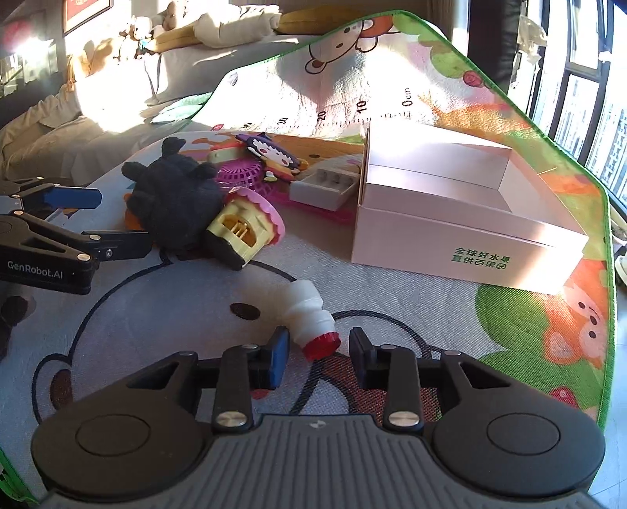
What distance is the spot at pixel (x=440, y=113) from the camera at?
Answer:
0.491 m
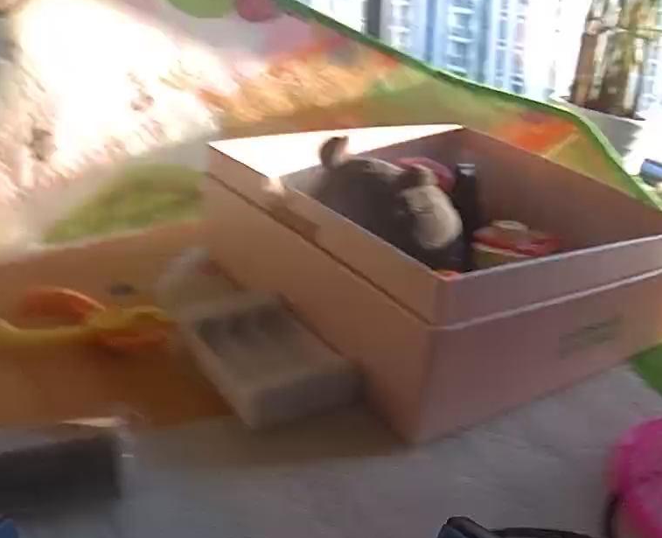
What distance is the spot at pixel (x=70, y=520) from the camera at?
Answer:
0.188 m
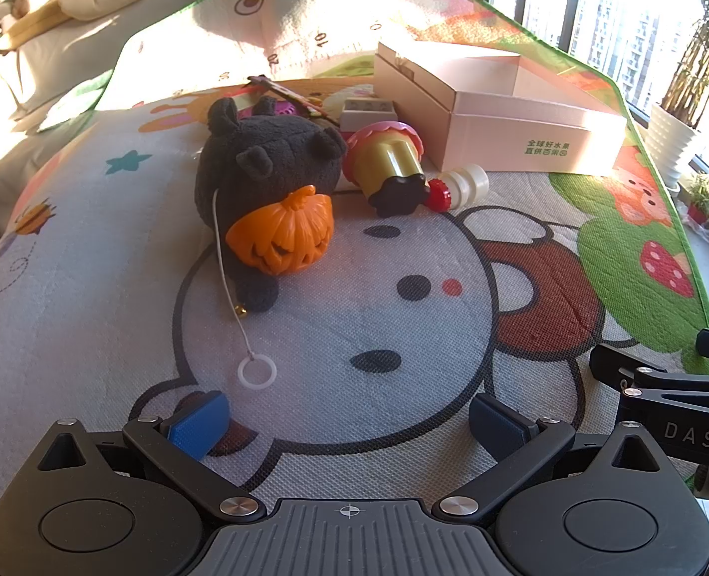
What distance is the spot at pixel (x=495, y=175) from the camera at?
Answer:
0.282 m
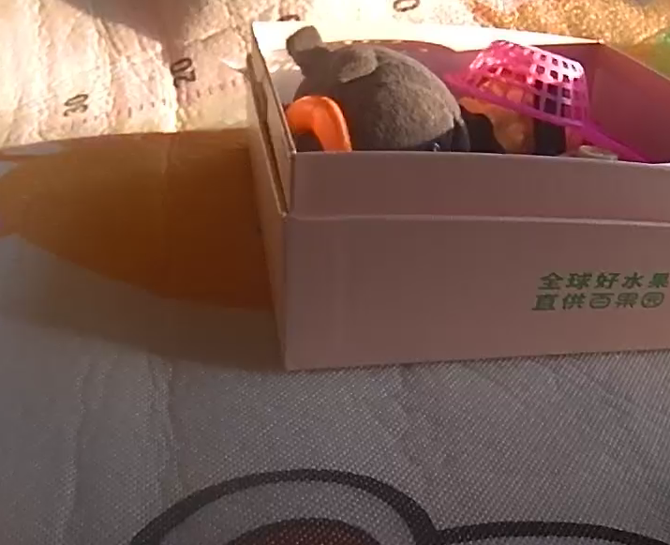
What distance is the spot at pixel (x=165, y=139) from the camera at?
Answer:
0.374 m
